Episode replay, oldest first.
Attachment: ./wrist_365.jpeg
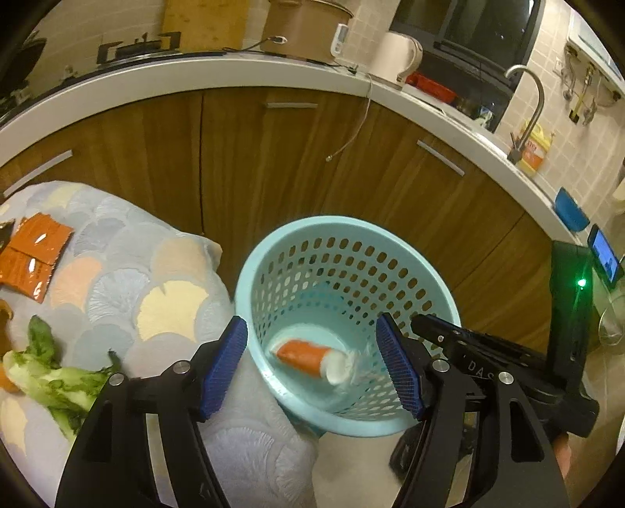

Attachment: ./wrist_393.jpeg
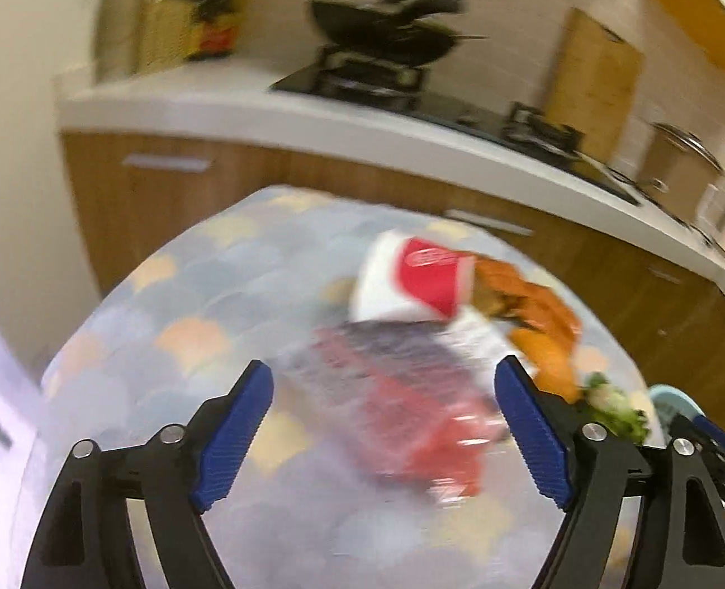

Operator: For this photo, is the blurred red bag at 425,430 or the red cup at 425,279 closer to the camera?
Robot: The nearer one is the blurred red bag.
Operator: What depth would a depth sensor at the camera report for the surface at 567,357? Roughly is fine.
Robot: The surface at 567,357 sits about 27 centimeters away.
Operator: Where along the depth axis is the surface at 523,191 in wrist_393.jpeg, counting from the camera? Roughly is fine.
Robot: Maybe 43 centimeters.
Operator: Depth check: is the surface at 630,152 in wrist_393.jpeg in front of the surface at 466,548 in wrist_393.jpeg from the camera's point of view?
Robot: no
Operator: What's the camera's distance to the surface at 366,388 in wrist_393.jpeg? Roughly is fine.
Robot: Somewhere near 21 centimeters.
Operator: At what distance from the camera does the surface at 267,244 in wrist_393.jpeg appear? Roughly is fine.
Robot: 33 centimeters from the camera.
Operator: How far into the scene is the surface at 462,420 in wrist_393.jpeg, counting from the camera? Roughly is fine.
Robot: About 19 centimeters.
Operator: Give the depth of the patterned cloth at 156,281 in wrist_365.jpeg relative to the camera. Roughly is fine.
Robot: Approximately 14 centimeters.
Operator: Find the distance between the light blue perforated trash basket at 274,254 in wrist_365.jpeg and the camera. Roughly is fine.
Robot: 28 centimeters from the camera.
